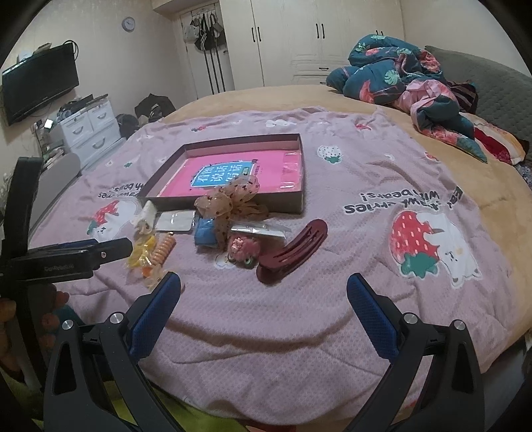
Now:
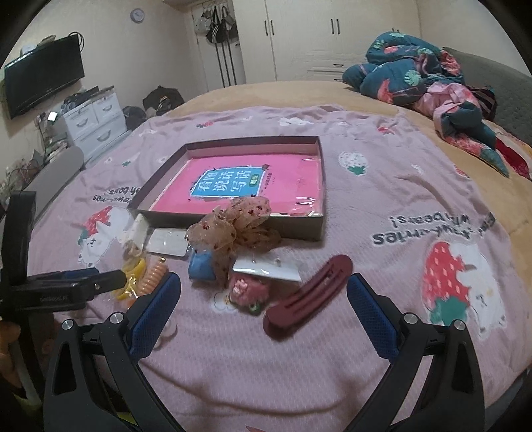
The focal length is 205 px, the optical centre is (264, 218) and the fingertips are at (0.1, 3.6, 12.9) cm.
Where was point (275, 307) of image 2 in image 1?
[265, 257]
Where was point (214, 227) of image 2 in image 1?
[215, 198]
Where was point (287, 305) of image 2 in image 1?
[275, 256]
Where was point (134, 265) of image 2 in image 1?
[145, 240]
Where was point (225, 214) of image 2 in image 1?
[224, 189]
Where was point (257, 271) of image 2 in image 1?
[250, 230]
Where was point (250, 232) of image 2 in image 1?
[244, 206]
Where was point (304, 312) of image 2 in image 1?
[290, 260]
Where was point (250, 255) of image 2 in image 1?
[244, 222]
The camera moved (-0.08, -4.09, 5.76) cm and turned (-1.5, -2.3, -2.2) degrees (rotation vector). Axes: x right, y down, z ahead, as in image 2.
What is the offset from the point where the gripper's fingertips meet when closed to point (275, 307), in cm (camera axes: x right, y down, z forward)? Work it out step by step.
Same point in image 1: (265, 257)
Lens distortion: too large to triangulate
Depth by eye ≈ 16.7 cm
Right of the camera ≈ 1.0 cm
Down from the camera ≈ 7.8 cm
Offset = (right, down, depth) - fingertips = (1.0, 7.8, 16.7) - (0.1, 3.6, 12.9) = (0.9, 4.2, 3.8) cm
Between the fingers? no
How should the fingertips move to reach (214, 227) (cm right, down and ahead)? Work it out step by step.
Same point in image 1: (215, 198)
Lens distortion: small
Corrected for the turn = (215, 198) rotated by (1.5, 2.3, 2.2) degrees = (224, 191)
Parallax in y = 191 - 227 = -36 px
Pixels from centre = 191 - 218 = -27 px
Depth = (focal length × move down - pixels from centre × move ahead) / parallax = (205 × (-4.09) - (-27) × 5.76) / (-36) = (-838.45 - (-155.52)) / (-36) = -682.93 / (-36) = 19.0 cm
Right of the camera = (x - centre x) × depth / focal length = (214 - 264) × 19.0 / 205 = -4.6 cm
Down from the camera = (y - centre y) × depth / focal length = (227 - 218) × 19.0 / 205 = 0.8 cm
Offset = (right, down, depth) - fingertips = (-4.6, 0.8, 19.0) - (0.1, 3.6, 12.9) = (-4.7, -2.8, 6.1) cm
Between the fingers? no
